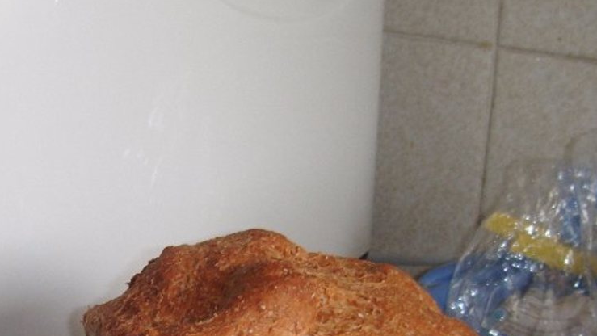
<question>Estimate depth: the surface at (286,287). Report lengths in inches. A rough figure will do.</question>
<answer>The depth is 32in.</answer>
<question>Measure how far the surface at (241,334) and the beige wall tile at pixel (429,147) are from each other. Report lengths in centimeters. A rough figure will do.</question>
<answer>Around 39cm.</answer>
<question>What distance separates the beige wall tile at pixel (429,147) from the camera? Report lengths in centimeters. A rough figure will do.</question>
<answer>Close to 115cm.</answer>
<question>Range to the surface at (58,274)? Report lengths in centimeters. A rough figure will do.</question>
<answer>91cm or so.</answer>
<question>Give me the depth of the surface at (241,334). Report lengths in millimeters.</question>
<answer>Around 793mm.</answer>
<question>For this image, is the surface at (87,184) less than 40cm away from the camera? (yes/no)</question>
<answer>no</answer>
